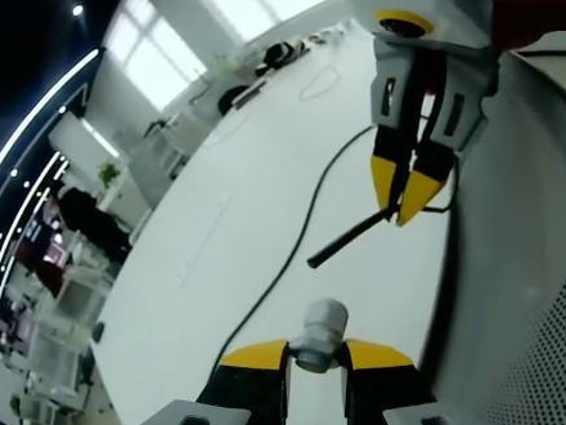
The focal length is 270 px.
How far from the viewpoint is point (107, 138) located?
4.660 meters

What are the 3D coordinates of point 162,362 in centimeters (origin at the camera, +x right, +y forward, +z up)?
(-28.4, 50.8, -33.5)

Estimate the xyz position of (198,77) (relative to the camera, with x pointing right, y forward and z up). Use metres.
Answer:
(-1.126, 3.089, 1.720)

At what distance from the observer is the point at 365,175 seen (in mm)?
480

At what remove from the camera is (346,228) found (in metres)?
0.434

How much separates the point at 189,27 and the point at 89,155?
343.5 centimetres

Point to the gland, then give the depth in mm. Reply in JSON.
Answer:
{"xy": [320, 327], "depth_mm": 104}

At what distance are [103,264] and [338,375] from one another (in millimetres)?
3247

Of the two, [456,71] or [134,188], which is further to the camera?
[134,188]

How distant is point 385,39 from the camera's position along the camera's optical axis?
0.446ft

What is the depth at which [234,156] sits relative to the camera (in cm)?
93.3

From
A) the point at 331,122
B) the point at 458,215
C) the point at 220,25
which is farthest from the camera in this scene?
the point at 220,25

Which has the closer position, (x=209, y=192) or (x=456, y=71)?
(x=456, y=71)

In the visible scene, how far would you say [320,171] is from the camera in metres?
0.571

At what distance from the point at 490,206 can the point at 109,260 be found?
3308mm

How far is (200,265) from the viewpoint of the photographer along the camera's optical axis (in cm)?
63.7

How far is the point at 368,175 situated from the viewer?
0.476 m

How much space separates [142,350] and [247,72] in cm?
205.8
